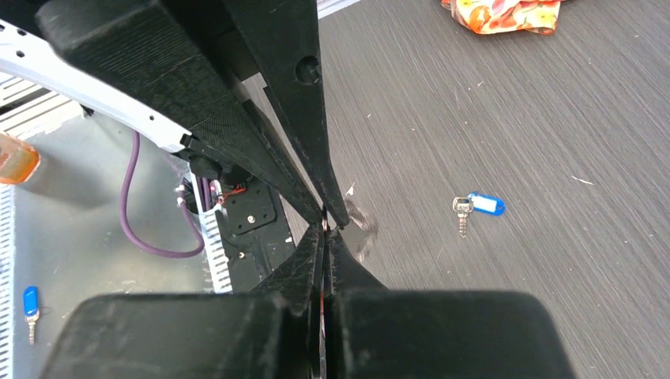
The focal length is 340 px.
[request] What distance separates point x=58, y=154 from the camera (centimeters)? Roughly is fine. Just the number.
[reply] 62
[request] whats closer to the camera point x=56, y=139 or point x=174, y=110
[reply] point x=174, y=110
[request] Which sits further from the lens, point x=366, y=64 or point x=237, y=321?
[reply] point x=366, y=64
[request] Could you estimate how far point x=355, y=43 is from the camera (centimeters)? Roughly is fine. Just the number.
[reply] 56
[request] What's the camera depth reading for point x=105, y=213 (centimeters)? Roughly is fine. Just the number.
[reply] 56
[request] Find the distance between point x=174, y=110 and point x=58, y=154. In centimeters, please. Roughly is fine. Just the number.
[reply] 70
